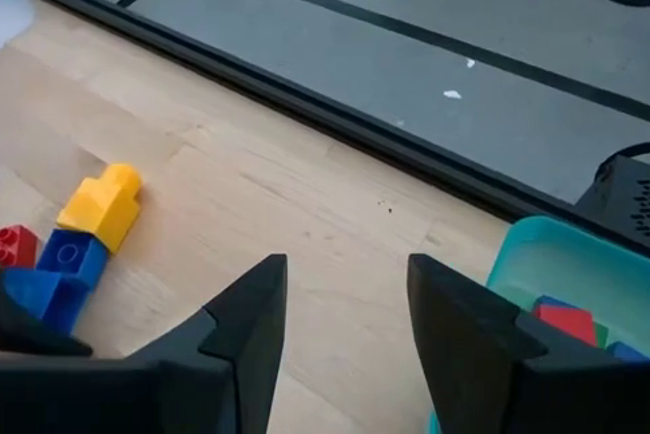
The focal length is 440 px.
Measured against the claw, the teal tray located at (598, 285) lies right.
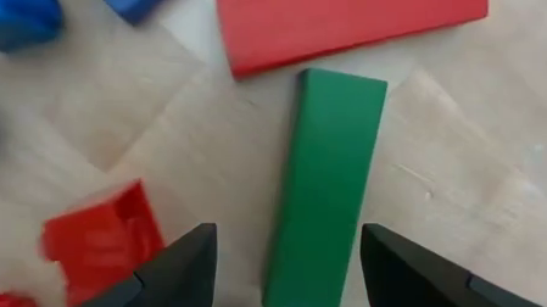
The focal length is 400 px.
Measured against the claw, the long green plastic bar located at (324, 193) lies right.
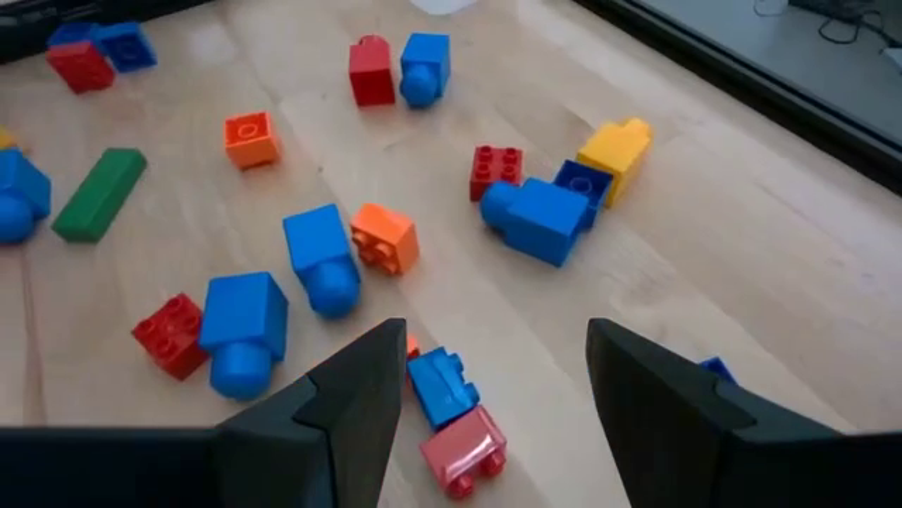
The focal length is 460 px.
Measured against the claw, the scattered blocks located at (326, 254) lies left.
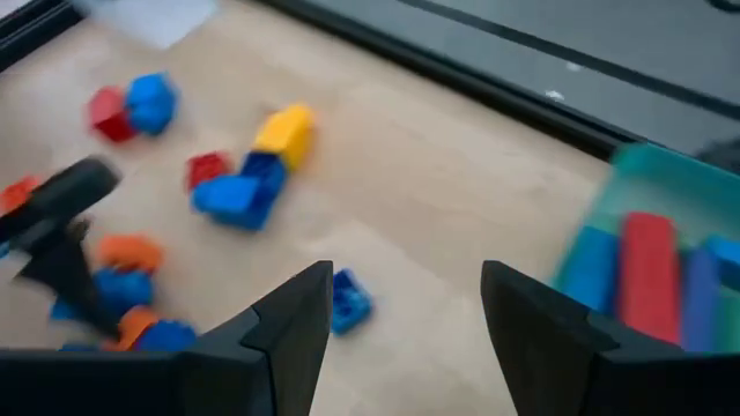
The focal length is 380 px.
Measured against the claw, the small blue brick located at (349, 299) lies left.
